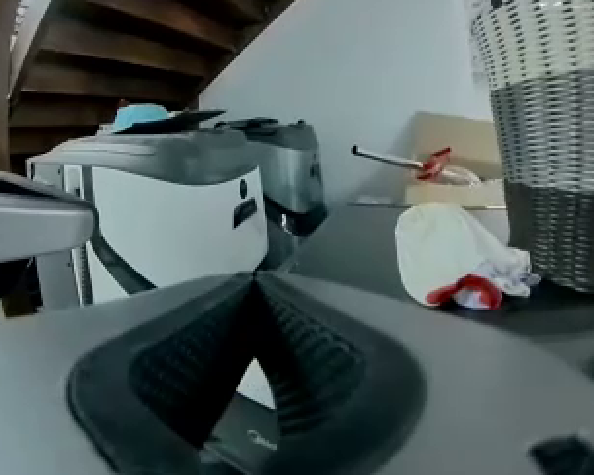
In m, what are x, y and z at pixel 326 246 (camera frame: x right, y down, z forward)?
(0.057, 0.018, 0.594)

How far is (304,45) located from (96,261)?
1.612 m

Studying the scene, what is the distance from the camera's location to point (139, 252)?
614mm

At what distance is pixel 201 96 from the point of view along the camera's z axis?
1.825 metres

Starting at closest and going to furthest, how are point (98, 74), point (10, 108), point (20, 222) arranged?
1. point (20, 222)
2. point (10, 108)
3. point (98, 74)

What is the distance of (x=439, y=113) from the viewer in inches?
58.63

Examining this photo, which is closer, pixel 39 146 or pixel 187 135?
pixel 187 135

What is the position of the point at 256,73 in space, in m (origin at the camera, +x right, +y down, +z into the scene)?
(-0.252, -1.045, 1.660)

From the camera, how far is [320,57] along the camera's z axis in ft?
5.016

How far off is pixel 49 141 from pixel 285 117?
1.475m

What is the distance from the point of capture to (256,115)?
1780 millimetres

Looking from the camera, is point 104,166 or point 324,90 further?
point 324,90

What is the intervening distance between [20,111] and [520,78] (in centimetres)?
186.9

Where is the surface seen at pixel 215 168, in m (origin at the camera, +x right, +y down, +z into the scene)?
(-0.197, -0.159, 0.675)

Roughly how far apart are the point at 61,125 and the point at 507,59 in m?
1.914

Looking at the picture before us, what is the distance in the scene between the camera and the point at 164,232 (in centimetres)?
61.0

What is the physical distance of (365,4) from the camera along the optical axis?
133.1cm

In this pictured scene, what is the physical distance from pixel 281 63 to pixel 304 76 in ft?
0.595

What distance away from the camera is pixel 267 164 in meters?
1.285

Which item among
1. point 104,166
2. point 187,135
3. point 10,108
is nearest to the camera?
point 104,166

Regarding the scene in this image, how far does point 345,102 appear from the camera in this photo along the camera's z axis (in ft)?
5.297

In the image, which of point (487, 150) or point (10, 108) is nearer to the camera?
point (10, 108)

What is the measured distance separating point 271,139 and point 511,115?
1022mm
